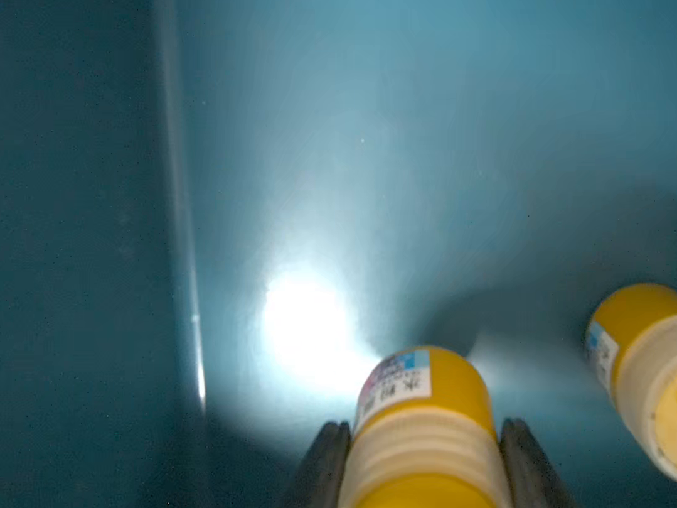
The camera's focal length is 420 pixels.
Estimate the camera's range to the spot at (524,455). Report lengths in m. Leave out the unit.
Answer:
0.079
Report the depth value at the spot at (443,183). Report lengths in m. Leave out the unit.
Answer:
0.112
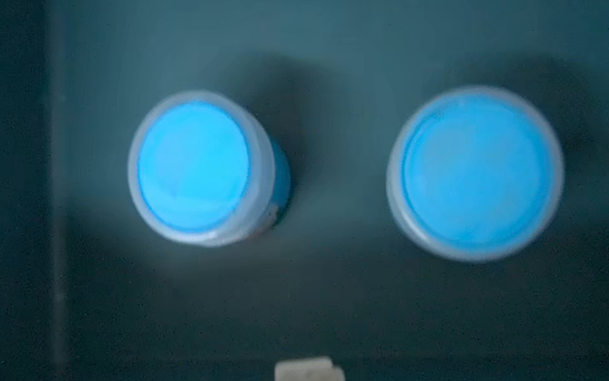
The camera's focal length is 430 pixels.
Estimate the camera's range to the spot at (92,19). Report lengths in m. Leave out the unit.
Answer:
0.144
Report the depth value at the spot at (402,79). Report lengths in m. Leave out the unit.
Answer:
0.126
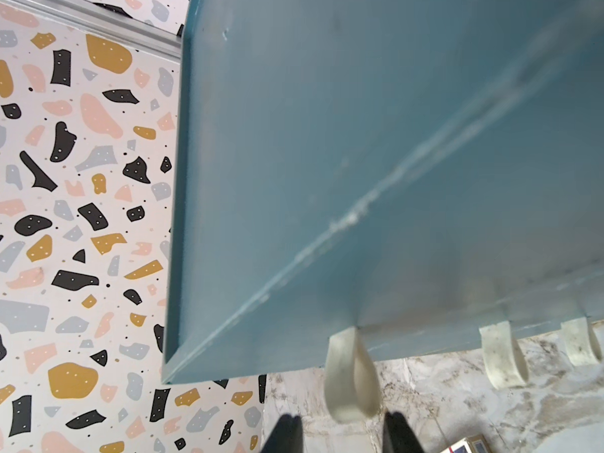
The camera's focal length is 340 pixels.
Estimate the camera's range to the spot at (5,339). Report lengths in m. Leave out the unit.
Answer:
0.555
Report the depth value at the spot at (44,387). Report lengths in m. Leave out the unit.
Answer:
0.569
